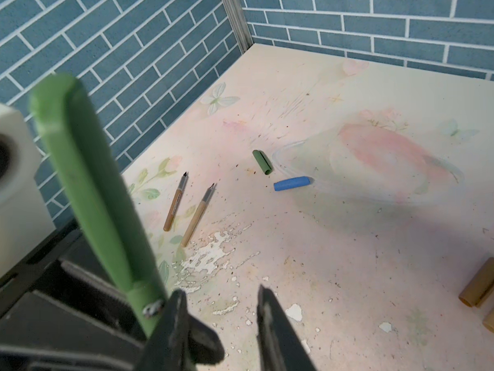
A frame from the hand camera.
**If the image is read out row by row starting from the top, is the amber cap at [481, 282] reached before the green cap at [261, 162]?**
No

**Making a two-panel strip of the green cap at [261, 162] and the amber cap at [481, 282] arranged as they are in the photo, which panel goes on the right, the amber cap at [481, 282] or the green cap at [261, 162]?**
The amber cap

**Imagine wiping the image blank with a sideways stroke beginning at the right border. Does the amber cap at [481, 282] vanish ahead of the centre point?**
Yes

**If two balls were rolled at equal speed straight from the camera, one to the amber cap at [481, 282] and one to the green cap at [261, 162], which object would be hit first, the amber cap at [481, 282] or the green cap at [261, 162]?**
The amber cap

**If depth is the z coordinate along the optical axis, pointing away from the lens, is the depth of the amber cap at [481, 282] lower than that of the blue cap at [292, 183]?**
Yes

